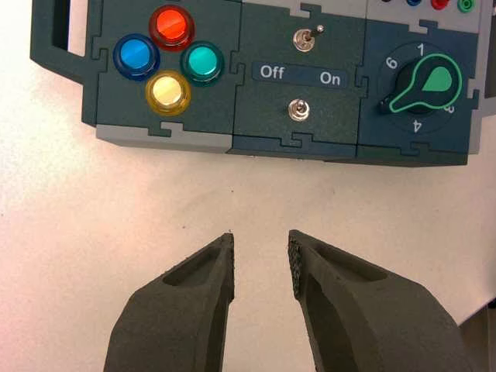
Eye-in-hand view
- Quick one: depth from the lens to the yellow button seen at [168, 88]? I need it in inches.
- around 9.4 inches
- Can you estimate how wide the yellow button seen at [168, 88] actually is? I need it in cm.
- around 3.2 centimetres
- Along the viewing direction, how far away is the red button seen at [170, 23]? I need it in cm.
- around 23.6 centimetres
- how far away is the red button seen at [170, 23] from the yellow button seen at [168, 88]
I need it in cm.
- around 4.6 centimetres
